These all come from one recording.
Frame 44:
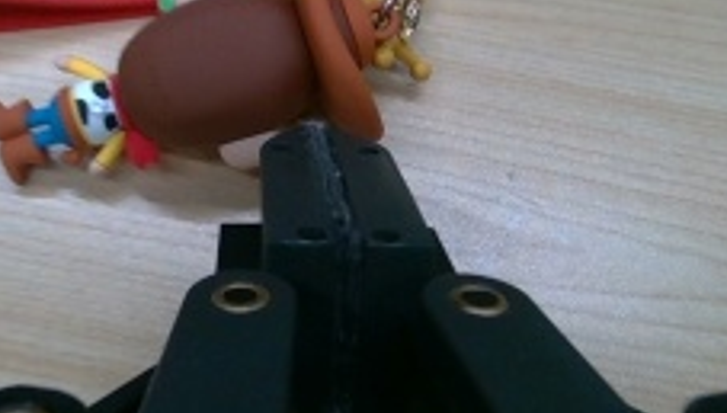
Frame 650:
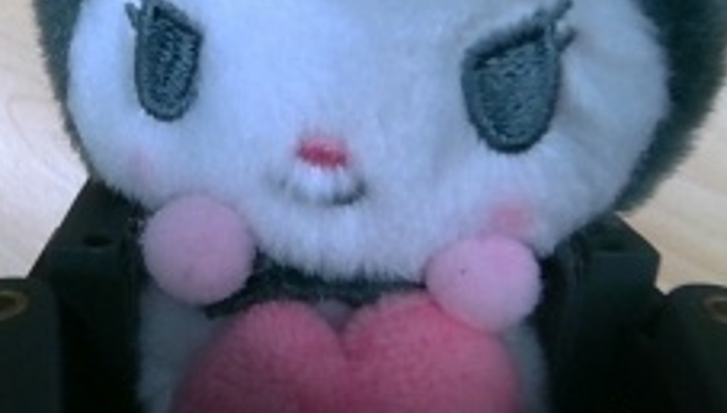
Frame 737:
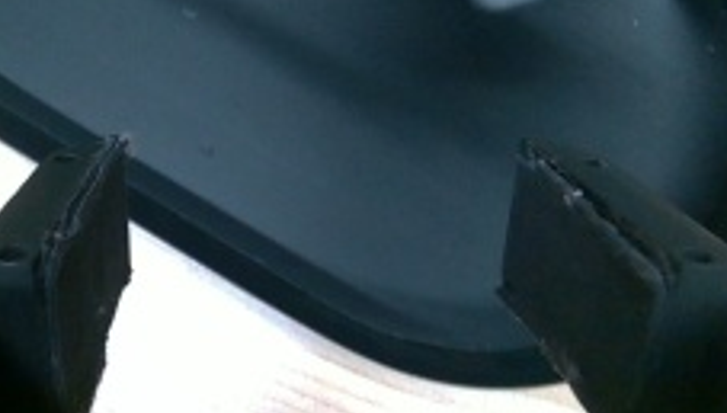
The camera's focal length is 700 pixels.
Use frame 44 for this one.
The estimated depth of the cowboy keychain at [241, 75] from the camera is 114 mm.
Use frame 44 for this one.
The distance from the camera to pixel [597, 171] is 146 mm.
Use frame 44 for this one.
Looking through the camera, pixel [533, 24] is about 160 mm away.
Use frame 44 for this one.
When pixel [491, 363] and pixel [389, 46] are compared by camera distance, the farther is pixel [389, 46].
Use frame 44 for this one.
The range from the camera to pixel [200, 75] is 112 mm.
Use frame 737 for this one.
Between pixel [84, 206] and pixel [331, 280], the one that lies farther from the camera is pixel [331, 280].
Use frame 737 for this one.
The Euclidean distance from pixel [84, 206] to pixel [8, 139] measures 154 mm.
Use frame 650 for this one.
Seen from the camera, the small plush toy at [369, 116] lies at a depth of 70 mm.
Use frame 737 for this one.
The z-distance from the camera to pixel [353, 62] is 211 mm.
